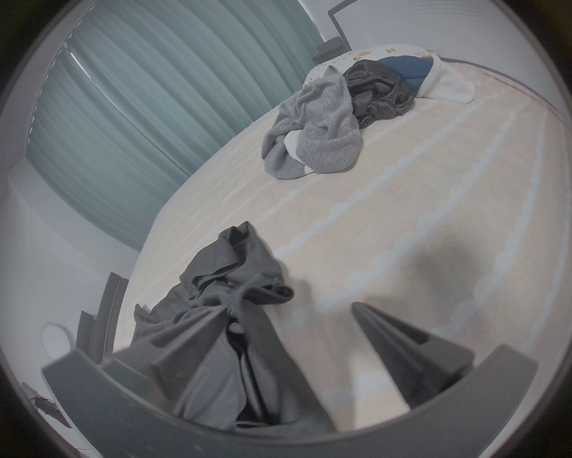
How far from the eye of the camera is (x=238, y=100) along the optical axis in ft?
3.292

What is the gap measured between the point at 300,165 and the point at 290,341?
239 millimetres

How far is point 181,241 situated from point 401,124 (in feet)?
1.864

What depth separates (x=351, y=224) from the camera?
0.155 metres

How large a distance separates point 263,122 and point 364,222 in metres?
0.780

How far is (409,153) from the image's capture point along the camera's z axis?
0.157 meters

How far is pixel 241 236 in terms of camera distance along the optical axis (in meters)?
0.213

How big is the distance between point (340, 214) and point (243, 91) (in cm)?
141.0

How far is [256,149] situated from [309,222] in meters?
0.385

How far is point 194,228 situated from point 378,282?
420 mm

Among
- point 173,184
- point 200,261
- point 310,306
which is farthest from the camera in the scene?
point 173,184

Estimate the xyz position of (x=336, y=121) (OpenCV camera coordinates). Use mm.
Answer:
(70, -147, 178)

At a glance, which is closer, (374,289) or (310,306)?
(374,289)

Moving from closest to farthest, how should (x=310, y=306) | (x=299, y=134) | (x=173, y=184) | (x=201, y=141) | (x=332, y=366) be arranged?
(x=332, y=366) → (x=310, y=306) → (x=299, y=134) → (x=201, y=141) → (x=173, y=184)

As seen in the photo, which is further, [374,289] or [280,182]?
[280,182]

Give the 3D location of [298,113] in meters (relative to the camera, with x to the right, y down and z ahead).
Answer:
(0.023, -0.208, 0.237)

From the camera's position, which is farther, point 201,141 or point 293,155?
point 201,141

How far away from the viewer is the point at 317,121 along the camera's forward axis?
0.204m

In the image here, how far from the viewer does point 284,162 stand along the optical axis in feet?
0.877

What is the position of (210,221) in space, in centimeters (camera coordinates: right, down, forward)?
(-17.8, -1.9, 34.3)

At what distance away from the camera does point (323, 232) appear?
0.552 ft

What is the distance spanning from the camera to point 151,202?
1.381 meters

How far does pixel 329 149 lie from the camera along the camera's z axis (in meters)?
0.190
